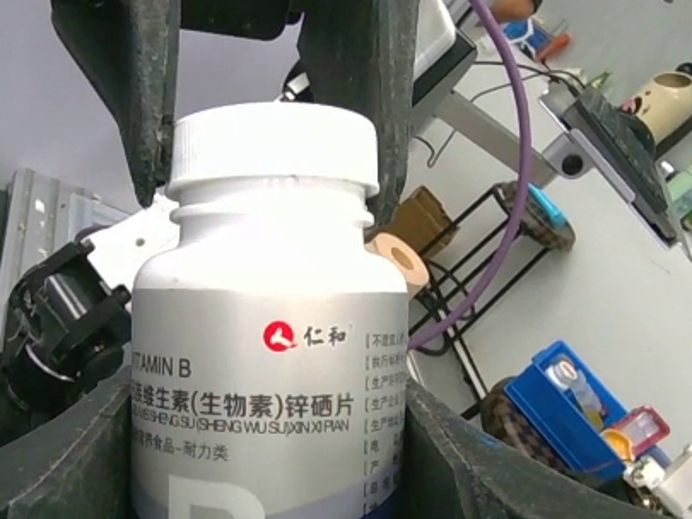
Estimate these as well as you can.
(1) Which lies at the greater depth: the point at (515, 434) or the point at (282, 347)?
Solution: the point at (515, 434)
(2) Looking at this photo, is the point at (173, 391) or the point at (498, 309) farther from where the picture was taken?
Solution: the point at (498, 309)
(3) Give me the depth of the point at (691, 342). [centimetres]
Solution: about 220 centimetres
